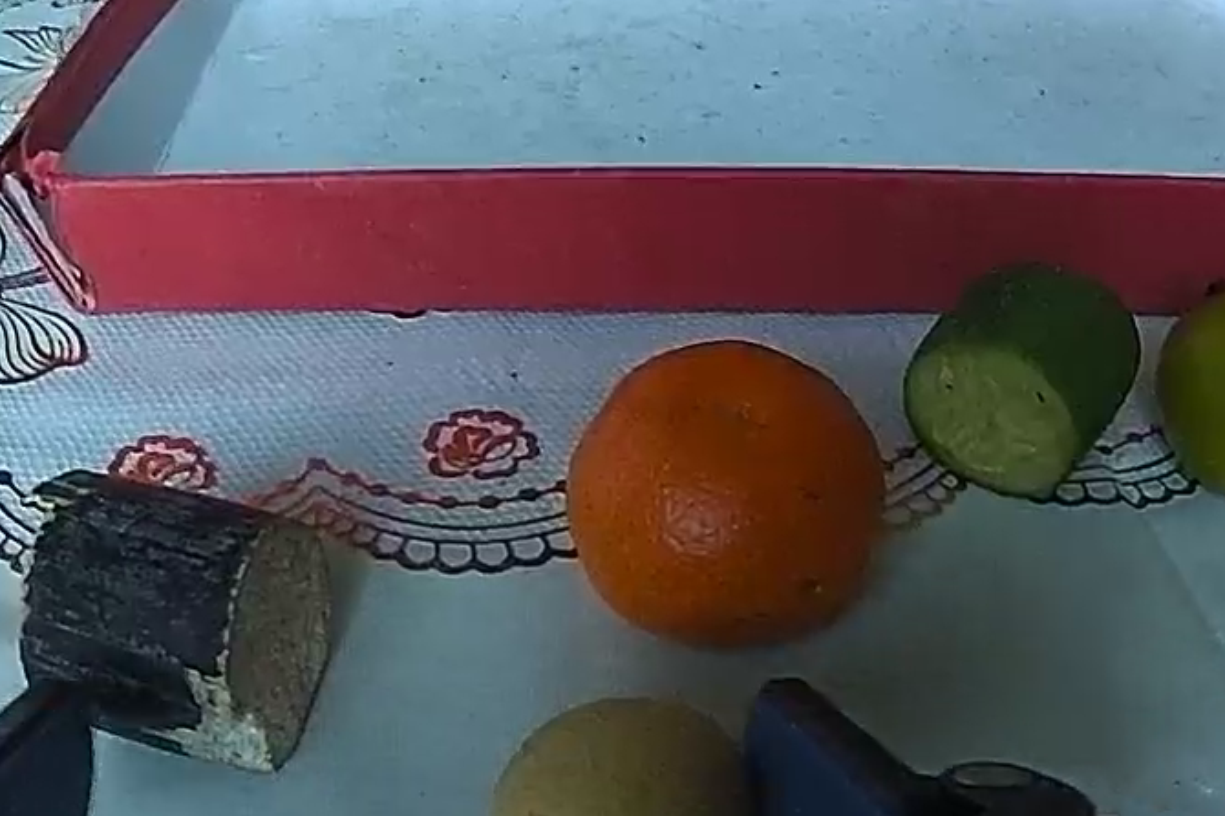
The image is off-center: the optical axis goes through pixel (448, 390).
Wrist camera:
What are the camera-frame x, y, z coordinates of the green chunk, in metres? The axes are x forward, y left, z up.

[0.191, -0.089, 0.000]

